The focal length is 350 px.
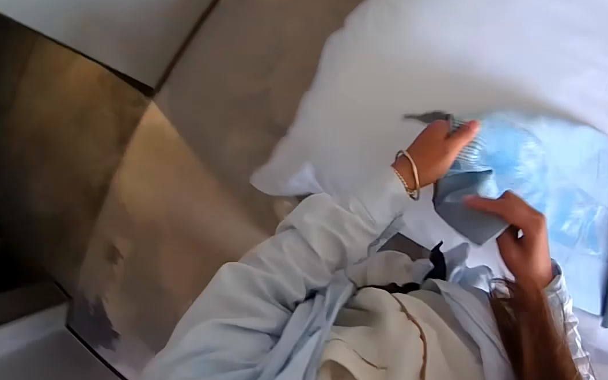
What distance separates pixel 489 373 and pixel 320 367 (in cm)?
12.7

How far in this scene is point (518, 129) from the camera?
429 mm

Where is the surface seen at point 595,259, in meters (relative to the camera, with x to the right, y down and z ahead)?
(0.720, 0.179, 0.648)

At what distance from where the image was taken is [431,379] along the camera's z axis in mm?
226

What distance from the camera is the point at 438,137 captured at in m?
0.382

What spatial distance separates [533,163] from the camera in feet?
1.547

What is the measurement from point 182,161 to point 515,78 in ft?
4.204

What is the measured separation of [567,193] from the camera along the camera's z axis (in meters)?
0.578

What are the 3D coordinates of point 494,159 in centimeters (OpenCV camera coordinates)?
(24.3, -4.0, 40.6)

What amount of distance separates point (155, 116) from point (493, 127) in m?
1.459

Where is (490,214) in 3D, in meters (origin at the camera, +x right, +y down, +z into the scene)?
(0.203, 0.027, 0.348)

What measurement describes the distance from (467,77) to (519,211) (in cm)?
55.4

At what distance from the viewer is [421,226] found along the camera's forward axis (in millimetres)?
872

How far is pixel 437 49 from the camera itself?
2.512 ft

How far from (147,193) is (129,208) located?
0.433ft

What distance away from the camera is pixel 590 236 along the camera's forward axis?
65.2 cm

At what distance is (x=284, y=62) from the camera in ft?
4.738
